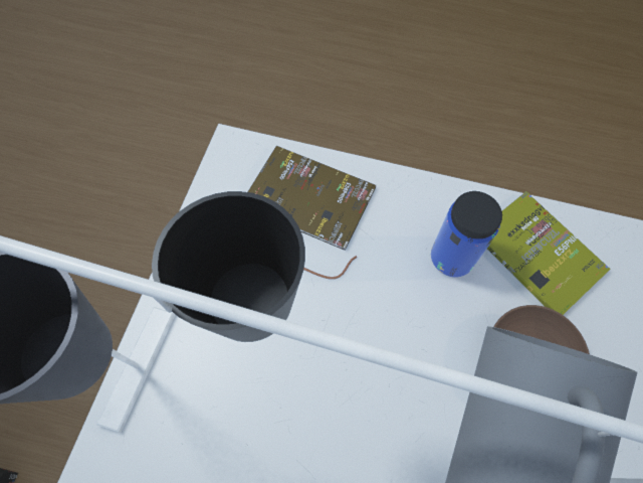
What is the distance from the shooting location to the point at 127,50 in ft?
7.11

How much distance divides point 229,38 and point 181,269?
2.12 m

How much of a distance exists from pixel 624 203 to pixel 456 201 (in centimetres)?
156.8

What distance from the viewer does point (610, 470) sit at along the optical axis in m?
0.27

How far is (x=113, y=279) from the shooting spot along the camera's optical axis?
9.09 inches

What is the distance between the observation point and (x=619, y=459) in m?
0.61

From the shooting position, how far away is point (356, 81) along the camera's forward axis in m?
2.09

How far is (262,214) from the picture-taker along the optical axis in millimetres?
302

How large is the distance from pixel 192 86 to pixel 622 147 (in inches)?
70.14

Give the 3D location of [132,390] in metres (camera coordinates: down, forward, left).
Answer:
(0.191, 0.658, 0.242)

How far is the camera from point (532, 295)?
2.332 feet

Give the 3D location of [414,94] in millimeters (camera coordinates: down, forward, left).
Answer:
(-620, 2054, -392)

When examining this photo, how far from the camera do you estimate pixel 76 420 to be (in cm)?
154.7

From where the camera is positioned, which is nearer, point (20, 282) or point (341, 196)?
point (20, 282)

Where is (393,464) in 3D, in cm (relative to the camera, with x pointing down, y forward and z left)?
(28.2, 62.2, -9.2)

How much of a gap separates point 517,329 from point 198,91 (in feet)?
5.76

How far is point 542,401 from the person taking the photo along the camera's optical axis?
0.20 metres

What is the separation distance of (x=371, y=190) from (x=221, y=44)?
167.4 centimetres

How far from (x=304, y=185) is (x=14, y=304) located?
0.51 metres
